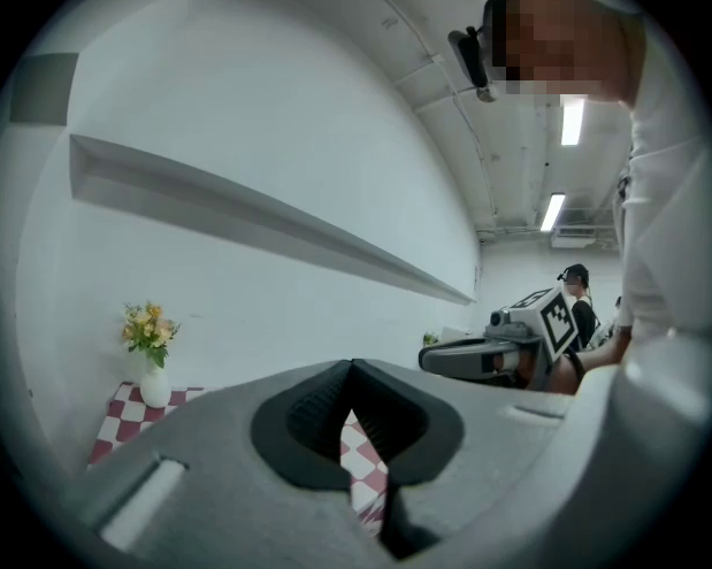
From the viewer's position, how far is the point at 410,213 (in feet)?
3.77

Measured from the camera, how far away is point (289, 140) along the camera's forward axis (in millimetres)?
507

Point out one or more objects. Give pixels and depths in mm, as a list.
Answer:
- white wall (273, 137): 462 mm

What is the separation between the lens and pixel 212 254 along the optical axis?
1.653ft

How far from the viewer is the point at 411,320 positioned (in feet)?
5.11

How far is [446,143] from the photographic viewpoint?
163.6 centimetres

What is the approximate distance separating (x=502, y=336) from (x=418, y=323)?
1.58 meters

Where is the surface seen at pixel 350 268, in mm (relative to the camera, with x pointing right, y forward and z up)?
(-33, 979, 92)

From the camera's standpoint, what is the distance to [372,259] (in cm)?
111.1

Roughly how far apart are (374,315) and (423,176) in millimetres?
1290

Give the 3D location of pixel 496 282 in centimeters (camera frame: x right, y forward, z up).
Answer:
(362.8, 380.8, 3.8)

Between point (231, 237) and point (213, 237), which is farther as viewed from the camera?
point (231, 237)

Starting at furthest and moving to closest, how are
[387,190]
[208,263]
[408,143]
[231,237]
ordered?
[408,143] → [387,190] → [231,237] → [208,263]

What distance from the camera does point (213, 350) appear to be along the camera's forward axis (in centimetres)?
51.6

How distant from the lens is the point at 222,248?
0.53m

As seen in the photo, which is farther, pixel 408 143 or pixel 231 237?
pixel 408 143

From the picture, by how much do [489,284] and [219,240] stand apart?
205.94 inches

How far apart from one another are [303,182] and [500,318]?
0.69m
